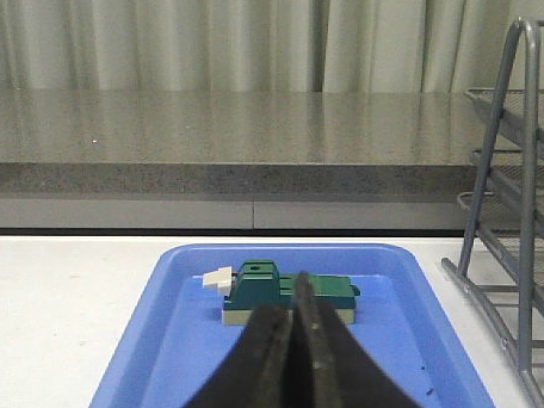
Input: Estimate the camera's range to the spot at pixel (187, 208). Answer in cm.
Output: Around 73.9 cm
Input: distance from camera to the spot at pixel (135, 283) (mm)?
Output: Around 620 mm
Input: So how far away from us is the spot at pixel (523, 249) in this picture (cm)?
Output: Around 43.0 cm
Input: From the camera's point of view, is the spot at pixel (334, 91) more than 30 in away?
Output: Yep
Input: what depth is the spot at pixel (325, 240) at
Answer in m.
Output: Around 0.728 m
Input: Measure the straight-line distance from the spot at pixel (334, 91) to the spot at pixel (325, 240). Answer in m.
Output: Around 0.685 m
